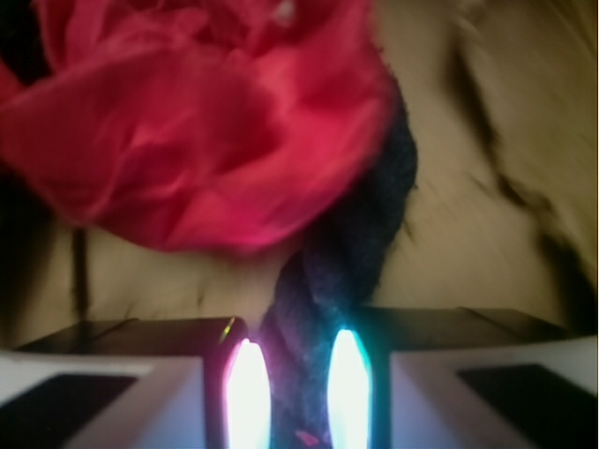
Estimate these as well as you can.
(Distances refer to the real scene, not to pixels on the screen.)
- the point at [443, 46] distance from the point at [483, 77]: 0.015 metres
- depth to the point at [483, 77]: 0.084 metres
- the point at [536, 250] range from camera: 0.075 metres
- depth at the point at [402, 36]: 0.088 metres
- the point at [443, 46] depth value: 0.087 metres
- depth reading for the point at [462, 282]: 0.075 metres
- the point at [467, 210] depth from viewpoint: 0.078 metres
